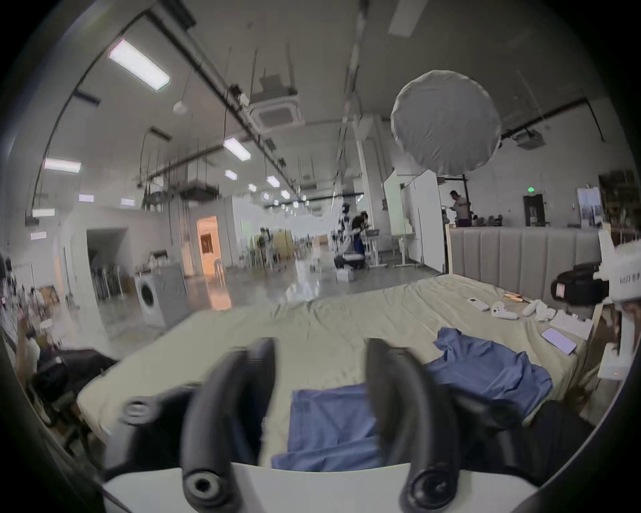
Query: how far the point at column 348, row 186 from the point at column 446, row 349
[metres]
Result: approximately 8.173 metres
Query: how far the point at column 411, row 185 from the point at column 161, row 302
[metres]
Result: approximately 4.828 metres
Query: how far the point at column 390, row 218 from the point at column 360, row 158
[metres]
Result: approximately 2.959 metres
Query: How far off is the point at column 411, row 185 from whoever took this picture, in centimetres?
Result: approximately 355.4 centimetres
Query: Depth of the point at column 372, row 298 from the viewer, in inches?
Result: approximately 43.6 inches
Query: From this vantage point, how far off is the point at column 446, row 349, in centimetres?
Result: approximately 47.9 centimetres
